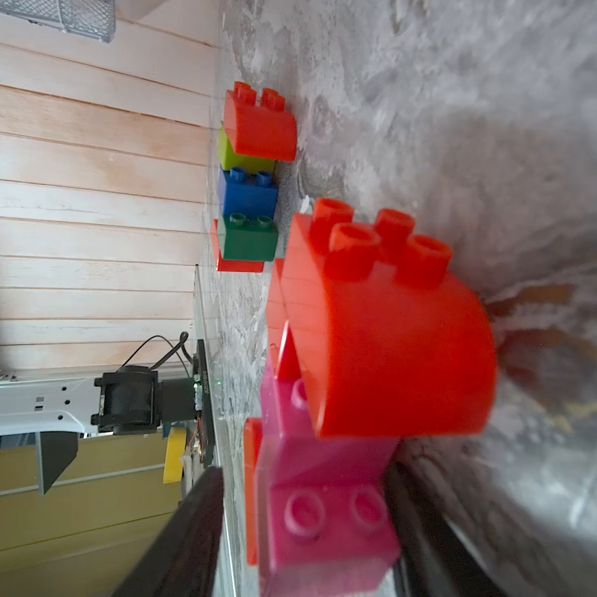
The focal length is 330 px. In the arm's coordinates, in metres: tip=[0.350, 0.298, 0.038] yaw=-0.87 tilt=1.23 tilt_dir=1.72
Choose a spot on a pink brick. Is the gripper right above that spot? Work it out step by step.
Pink brick: pixel (325, 511)
Where the gripper would land: (381, 469)
Error right in the image ≈ 0.022 m, after correcting for the viewing angle (in raw pixels, the point is left of the landing spot)
Error up in the image ≈ 0.005 m, after correcting for the viewing angle (in raw pixels, the point is below the landing spot)
Image right, in the arm's axes = (cos(yaw), sin(yaw)) = (cos(-0.87), sin(-0.87)) = (0.645, -0.764)
Image up, in the arm's axes = (-sin(yaw), cos(yaw)) = (0.764, 0.645)
Move = error right · image right + error up · image up = 0.022 · (0.645, -0.764) + 0.005 · (0.764, 0.645) = (0.018, -0.014) m
New position = tip + move = (0.350, 0.298) + (0.018, -0.014) = (0.368, 0.284) m
Distance to move = √(0.018² + (-0.014)²) = 0.023 m
Lined up (within 0.02 m)? 0.023 ≥ 0.02, so no
